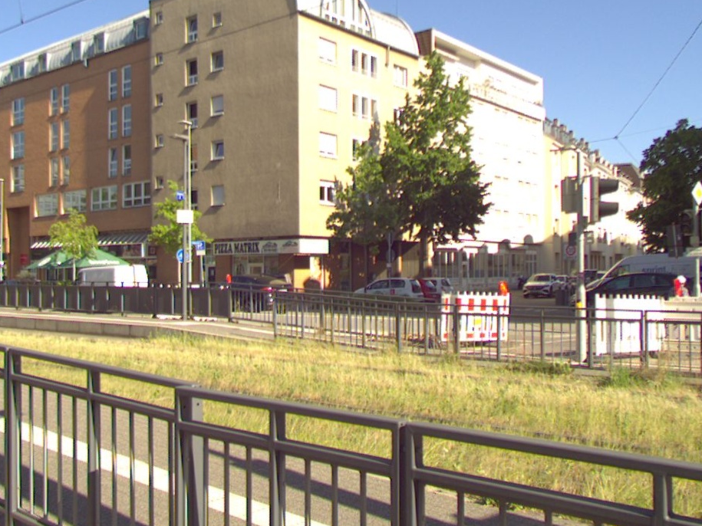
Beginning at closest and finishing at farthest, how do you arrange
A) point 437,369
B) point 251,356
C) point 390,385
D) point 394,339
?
1. point 390,385
2. point 437,369
3. point 251,356
4. point 394,339

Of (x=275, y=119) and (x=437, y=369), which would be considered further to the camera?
(x=275, y=119)

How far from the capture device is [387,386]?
10453 millimetres

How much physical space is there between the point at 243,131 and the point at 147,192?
1475 cm

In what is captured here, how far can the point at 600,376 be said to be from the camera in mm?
10911

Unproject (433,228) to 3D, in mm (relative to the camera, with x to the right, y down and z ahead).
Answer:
(4409, -1861, 42703)

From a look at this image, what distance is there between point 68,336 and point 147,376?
8.21m

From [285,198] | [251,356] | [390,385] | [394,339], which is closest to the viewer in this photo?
[390,385]

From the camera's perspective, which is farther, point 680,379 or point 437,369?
point 437,369

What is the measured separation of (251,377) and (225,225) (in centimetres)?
3586

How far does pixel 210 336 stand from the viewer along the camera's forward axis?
1553cm

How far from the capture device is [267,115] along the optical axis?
4417cm

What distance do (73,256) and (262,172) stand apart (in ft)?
43.0

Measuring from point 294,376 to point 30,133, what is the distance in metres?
57.5

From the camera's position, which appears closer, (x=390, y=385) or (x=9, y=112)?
(x=390, y=385)

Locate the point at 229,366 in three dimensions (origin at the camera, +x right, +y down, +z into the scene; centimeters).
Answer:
(-199, 163, 1231)

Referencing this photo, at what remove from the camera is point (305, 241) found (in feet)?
149

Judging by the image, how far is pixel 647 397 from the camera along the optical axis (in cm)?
920

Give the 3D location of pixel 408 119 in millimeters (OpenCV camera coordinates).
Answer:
(3405, -8425, 46736)

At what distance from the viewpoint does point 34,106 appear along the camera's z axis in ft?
198

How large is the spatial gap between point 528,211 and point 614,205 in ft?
193

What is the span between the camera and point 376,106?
49155 mm

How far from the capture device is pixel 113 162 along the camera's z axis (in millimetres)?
56860
